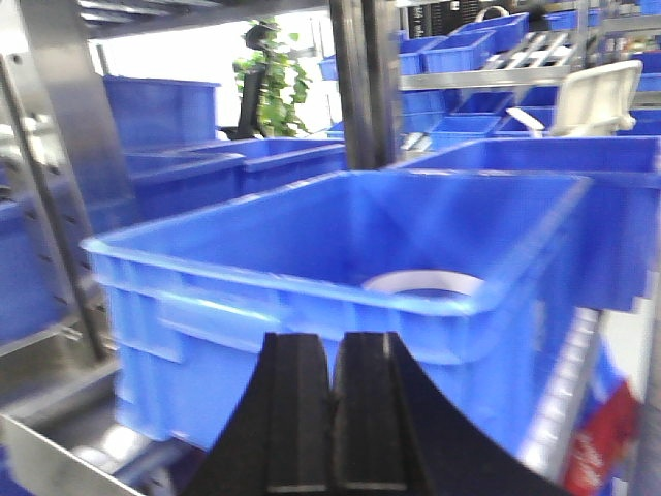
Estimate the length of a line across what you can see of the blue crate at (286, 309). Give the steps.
Real span ≈ 43.8 cm
Opposite edges: (110, 307), (570, 313)
Span in the image = √((570 − 110)² + (313 − 307)²) = 460 px
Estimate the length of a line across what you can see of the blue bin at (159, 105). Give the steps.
Real span ≈ 15.0 cm
Opposite edges: (157, 144), (161, 79)
Span in the image = √((161 − 157)² + (144 − 79)²) = 65 px
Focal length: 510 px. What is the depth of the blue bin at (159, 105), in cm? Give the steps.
Distance from the camera = focal length × real span ÷ span in the image = 510 × 15.0 ÷ 65 = 117.7 cm
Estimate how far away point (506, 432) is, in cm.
33.8
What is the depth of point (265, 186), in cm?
90.7
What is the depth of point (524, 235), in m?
0.615
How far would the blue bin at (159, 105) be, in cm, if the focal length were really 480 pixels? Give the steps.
Distance from the camera = focal length × real span ÷ span in the image = 480 × 15.0 ÷ 65 = 110.8 cm
